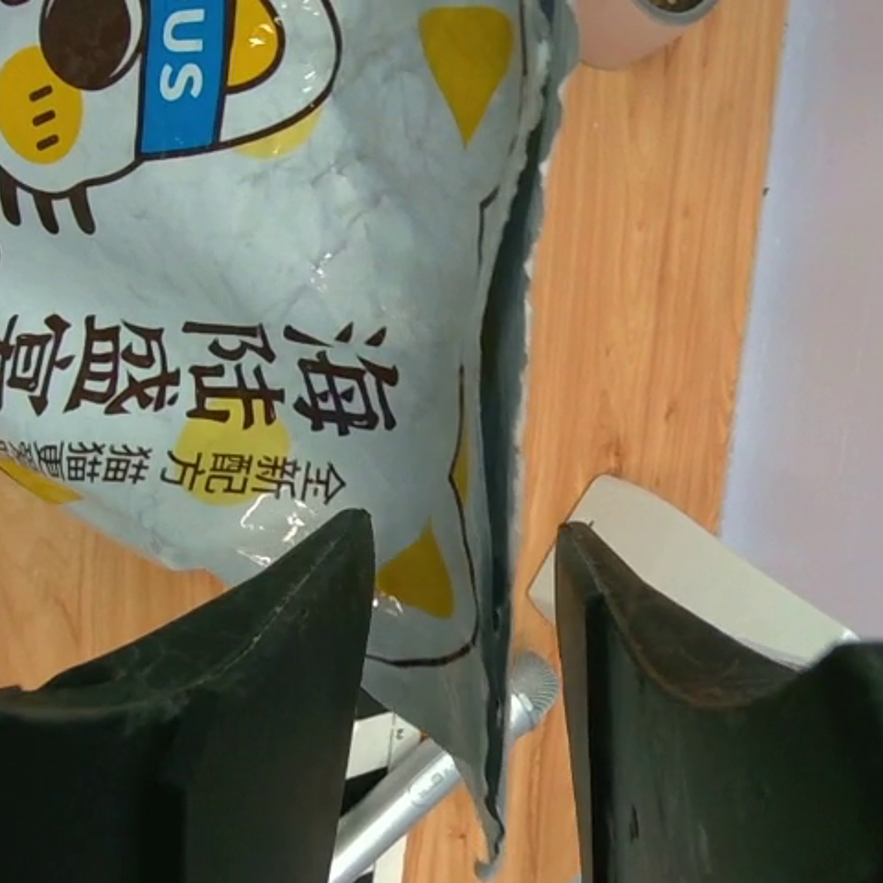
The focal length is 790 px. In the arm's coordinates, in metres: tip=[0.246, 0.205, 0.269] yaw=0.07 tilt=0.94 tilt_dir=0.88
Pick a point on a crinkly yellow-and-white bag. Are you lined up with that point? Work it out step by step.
Crinkly yellow-and-white bag: at (183, 194)
Spot straight below the gripper: (460, 532)
Gap right in the picture ≈ -0.024 m
Gap up in the picture ≈ 0.063 m
Picture right, in the arm's axes = (cos(yaw), sin(yaw)) = (cos(0.07), sin(0.07)) = (0.998, 0.070)
Picture up, in the arm's axes = (-sin(yaw), cos(yaw)) = (-0.070, 0.998)
Move = gap right × picture right + gap up × picture up = -0.024 × (0.998, 0.070) + 0.063 × (-0.070, 0.998) = (-0.028, 0.061) m
Goal = tip + move = (0.246, 0.205) + (-0.028, 0.061) = (0.218, 0.266) m
Length of the move = √((-0.028)² + 0.061²) = 0.067 m
Lined up (within 0.02 m)? 0.067 ≥ 0.02, so no
